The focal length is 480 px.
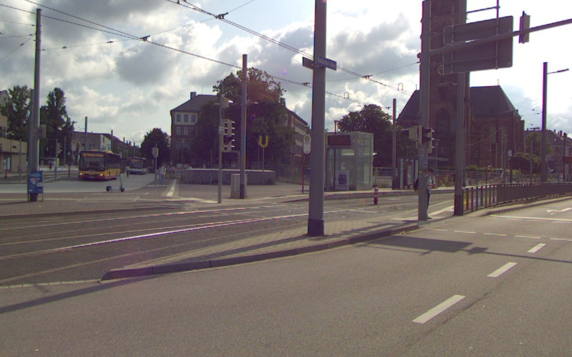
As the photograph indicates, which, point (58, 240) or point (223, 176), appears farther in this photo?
point (223, 176)

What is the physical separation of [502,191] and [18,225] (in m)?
21.6

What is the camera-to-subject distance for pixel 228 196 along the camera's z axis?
894 inches

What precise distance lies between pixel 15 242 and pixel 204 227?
4.64m

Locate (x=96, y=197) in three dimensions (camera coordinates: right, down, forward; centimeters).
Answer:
(-781, 75, 1912)

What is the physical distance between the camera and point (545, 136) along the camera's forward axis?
36529 millimetres

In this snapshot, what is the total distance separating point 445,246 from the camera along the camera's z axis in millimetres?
9892

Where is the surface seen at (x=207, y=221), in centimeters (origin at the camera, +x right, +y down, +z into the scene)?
(-219, 115, 1333)

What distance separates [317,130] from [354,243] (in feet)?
68.7

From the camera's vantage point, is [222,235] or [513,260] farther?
[222,235]

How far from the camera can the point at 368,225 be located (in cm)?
1255

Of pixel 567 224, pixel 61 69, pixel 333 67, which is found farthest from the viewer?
pixel 61 69

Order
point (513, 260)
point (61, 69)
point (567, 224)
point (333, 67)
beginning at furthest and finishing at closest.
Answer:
point (61, 69) > point (567, 224) > point (333, 67) > point (513, 260)

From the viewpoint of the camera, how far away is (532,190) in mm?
31112

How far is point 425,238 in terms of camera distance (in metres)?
11.1

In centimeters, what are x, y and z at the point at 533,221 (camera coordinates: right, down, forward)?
(710, 119, 1530)

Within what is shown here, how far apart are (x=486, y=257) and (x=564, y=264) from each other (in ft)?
3.59

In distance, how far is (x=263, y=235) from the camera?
994cm

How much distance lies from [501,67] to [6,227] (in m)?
15.3

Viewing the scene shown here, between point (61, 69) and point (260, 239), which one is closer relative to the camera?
point (260, 239)

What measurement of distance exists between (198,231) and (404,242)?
4.56 meters

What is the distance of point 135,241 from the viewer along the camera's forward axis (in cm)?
960

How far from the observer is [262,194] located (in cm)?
2496
